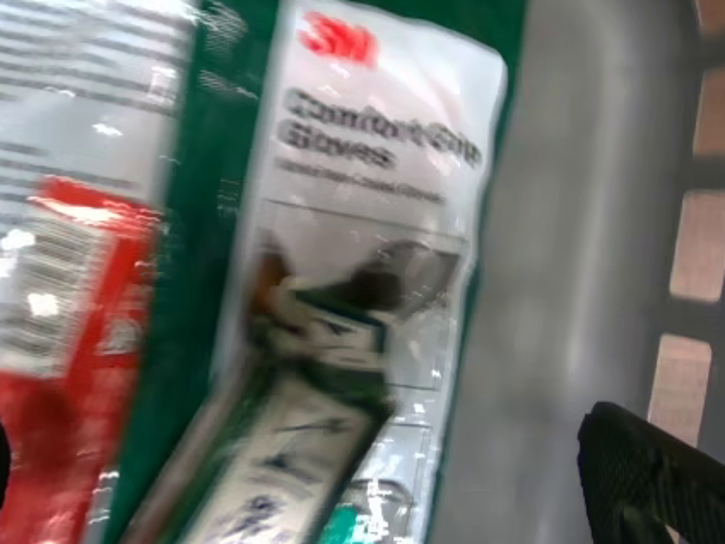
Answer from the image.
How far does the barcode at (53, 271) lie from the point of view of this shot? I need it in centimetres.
I'd say 11.9 cm.
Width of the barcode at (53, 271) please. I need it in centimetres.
It measures about 1.3 cm.
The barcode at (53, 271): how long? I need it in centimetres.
Estimated 3.3 cm.
